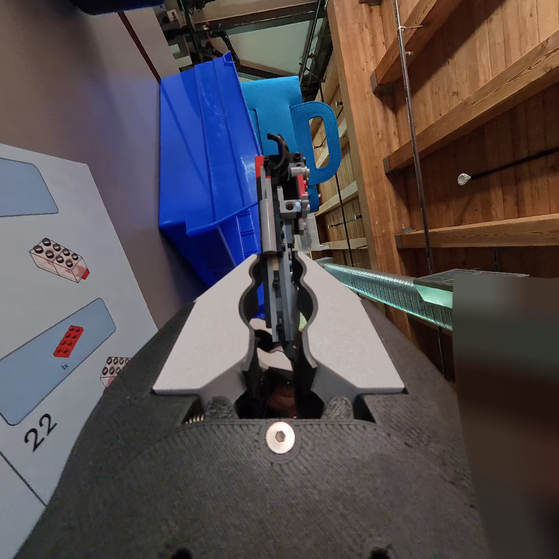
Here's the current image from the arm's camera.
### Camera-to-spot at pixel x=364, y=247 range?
About 479.5 centimetres.

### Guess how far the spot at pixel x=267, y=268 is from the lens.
About 13.8 centimetres.

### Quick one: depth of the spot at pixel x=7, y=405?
About 6.6 centimetres.

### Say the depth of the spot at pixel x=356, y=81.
About 359.1 centimetres.

